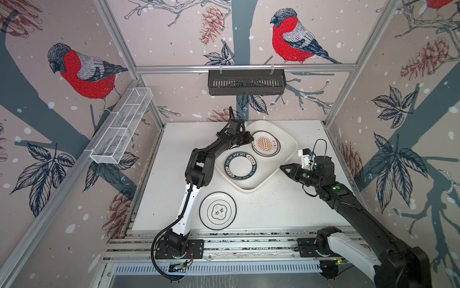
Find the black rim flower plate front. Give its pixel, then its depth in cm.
(218, 211), 84.9 cm
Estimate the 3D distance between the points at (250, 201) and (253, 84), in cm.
67.8
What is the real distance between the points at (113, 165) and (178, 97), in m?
0.538
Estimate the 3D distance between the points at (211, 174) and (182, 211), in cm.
16.9
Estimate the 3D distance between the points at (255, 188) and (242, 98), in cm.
58.2
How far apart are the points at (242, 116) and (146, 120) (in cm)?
62.8
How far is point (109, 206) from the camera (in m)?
0.780
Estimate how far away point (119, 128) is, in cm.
78.8
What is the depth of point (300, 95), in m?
1.115
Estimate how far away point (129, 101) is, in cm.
88.1
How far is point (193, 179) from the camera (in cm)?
66.0
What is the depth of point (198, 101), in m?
1.149
